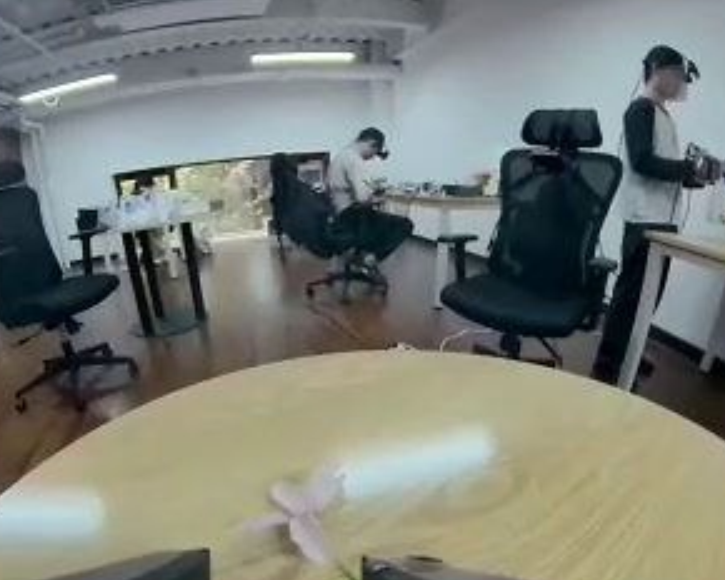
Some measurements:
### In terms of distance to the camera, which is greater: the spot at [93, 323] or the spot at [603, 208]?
spot at [93, 323]

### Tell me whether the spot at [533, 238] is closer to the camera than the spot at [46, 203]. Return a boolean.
true

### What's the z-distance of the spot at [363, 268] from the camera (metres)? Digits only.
2.8

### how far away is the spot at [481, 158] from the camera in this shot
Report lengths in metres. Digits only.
3.6

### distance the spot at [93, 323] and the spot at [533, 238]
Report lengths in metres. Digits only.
2.7

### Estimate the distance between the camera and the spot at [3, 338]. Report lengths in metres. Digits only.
2.0

